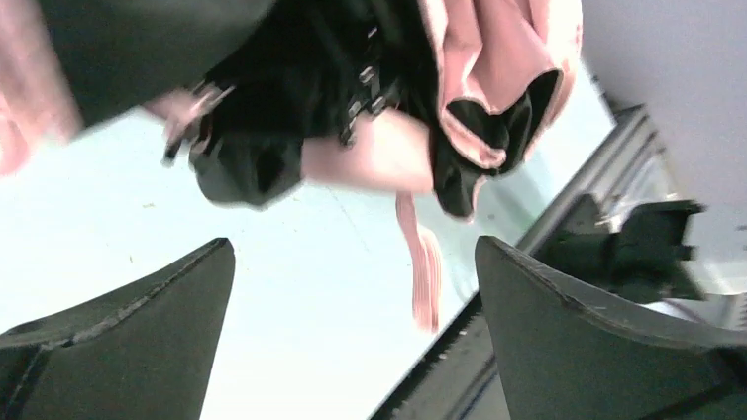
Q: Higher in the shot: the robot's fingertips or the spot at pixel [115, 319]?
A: The robot's fingertips
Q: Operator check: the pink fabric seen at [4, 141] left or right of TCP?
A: Left
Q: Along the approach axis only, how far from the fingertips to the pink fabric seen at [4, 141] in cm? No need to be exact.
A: 11 centimeters
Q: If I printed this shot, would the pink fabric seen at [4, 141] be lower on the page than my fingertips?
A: No
